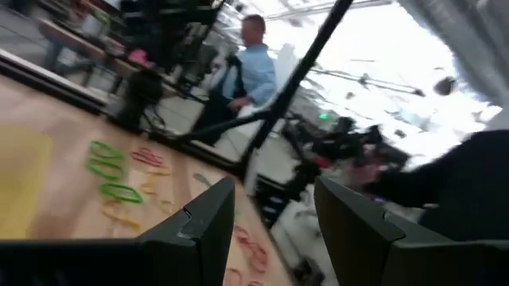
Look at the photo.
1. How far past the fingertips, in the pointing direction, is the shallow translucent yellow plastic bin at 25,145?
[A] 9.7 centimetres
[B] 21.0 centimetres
B
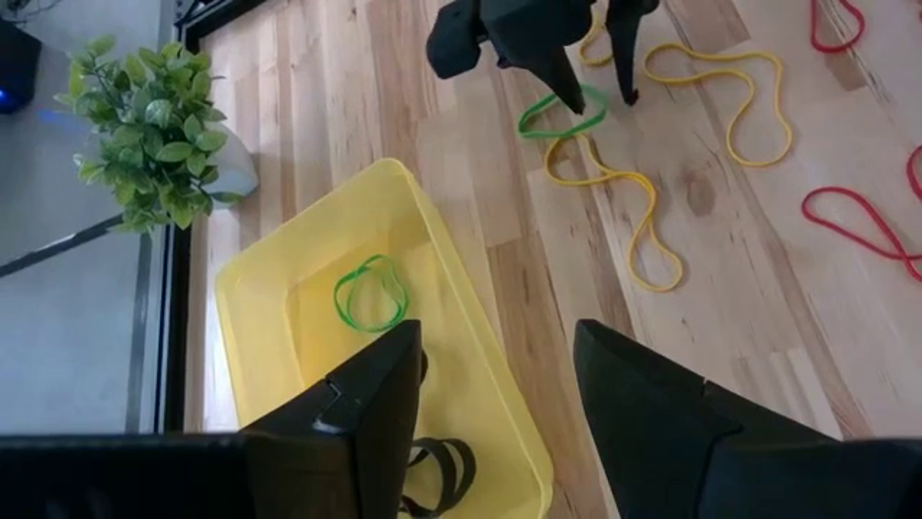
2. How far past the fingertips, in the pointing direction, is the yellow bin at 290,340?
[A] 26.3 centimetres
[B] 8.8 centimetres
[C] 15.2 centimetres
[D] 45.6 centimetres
A
